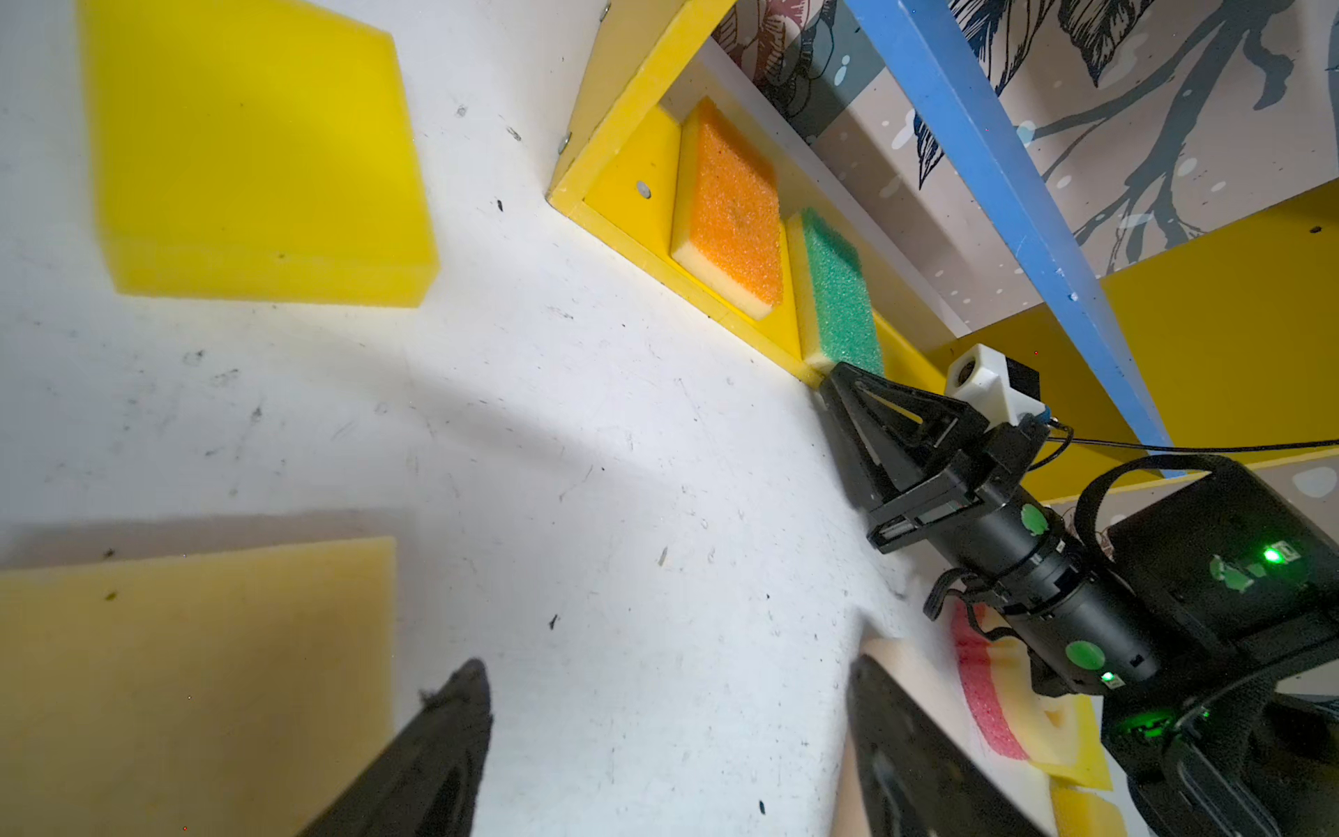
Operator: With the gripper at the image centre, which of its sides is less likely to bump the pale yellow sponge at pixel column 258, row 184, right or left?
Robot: Right
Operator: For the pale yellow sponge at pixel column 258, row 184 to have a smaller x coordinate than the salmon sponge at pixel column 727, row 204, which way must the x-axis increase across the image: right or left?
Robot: Right
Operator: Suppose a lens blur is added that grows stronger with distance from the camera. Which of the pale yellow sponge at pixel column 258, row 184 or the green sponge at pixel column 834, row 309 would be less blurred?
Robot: The pale yellow sponge
